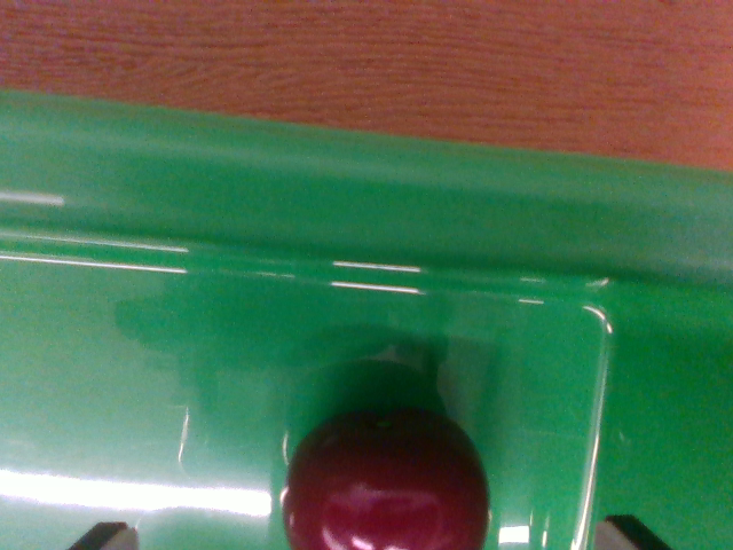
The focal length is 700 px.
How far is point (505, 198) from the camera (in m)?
0.075
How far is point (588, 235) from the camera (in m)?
0.077
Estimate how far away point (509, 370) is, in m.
0.209
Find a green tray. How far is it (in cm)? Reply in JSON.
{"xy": [199, 264], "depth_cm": 19.2}
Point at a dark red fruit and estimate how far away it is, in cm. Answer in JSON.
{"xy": [395, 480], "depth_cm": 16.6}
